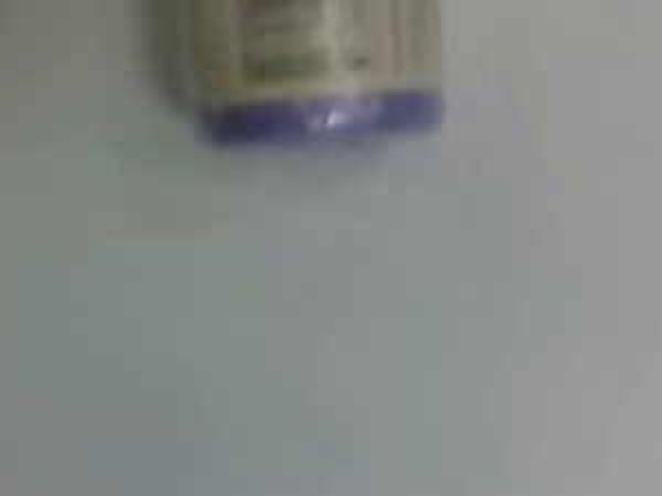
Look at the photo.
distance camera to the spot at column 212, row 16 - 0.334 m
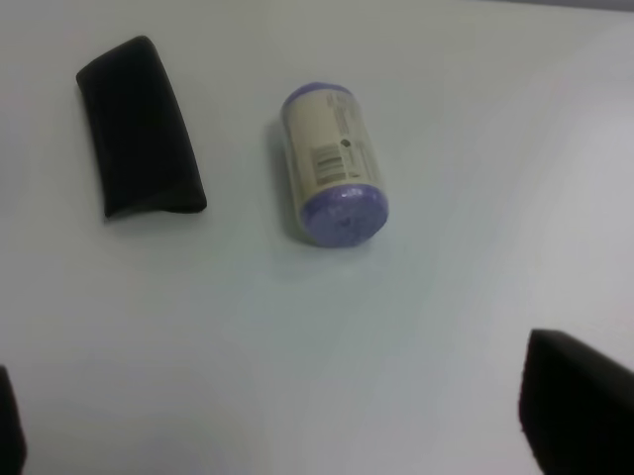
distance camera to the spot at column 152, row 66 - 0.471 m
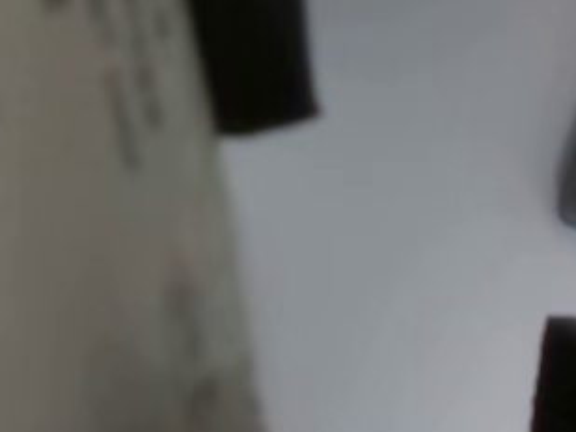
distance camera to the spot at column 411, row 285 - 0.372 m
